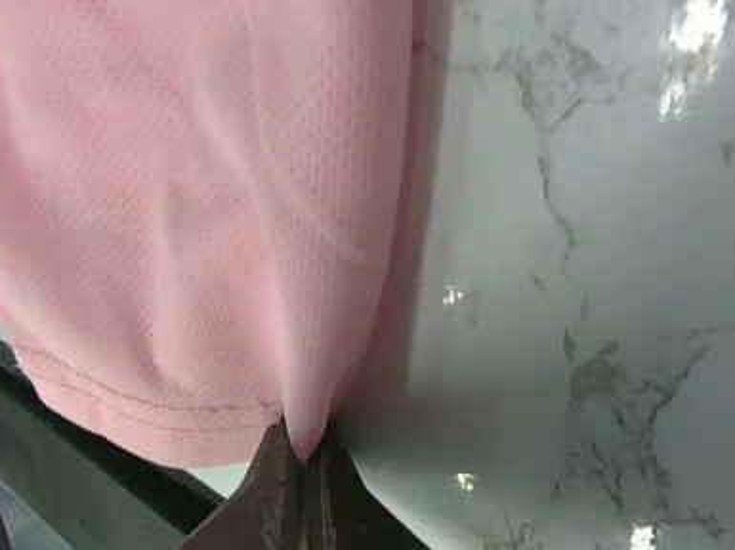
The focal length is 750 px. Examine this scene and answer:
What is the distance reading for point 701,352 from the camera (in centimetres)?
8.3

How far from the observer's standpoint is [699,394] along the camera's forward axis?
0.09 metres

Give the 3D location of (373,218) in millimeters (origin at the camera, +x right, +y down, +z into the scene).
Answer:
(1, -7, 99)

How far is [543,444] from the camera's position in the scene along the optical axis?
106mm

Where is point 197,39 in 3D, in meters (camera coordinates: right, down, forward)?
(-0.024, -0.033, 0.105)

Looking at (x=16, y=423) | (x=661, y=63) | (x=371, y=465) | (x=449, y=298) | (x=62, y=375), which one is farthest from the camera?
(x=16, y=423)

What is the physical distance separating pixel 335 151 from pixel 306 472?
0.05m

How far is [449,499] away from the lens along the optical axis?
0.13 metres

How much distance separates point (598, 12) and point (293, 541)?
6.7 cm

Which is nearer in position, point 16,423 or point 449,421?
point 449,421

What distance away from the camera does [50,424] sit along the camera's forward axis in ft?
0.98

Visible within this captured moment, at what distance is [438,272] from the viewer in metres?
0.10

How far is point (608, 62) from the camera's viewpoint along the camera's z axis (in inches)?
2.94

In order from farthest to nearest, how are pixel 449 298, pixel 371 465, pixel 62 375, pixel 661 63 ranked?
pixel 62 375, pixel 371 465, pixel 449 298, pixel 661 63

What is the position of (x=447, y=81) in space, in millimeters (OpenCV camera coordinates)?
(9, -22, 88)

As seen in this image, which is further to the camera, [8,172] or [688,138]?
[8,172]

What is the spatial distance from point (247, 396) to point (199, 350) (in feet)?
0.04

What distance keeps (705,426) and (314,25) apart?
64mm

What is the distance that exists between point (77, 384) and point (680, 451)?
0.403 feet

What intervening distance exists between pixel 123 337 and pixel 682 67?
111 mm

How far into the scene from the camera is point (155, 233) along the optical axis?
0.13m

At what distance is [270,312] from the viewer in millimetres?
124

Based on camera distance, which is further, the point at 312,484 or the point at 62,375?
the point at 62,375
